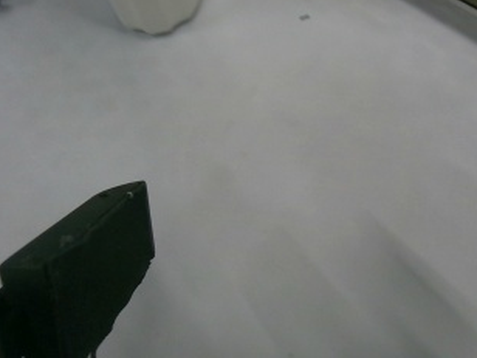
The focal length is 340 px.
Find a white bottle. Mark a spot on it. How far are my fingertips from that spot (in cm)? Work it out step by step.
Where the fingertips would meet: at (314, 191), depth ≈ 11.2 cm
White bottle: at (152, 8), depth ≈ 17.9 cm
Forward = object depth - fingertip depth = 17.9 - 11.2 = 6.7 cm
Right of the fingertips ≈ -8.1 cm
Down from the fingertips ≈ -9.4 cm
Total distance = sqrt(forward^2 + right^2 + down^2) = sqrt(6.7^2 + (-8.1)^2 + (-9.4)^2) = 14.1 cm
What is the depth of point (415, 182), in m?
0.140
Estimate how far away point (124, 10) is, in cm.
18.3
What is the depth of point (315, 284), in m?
0.122
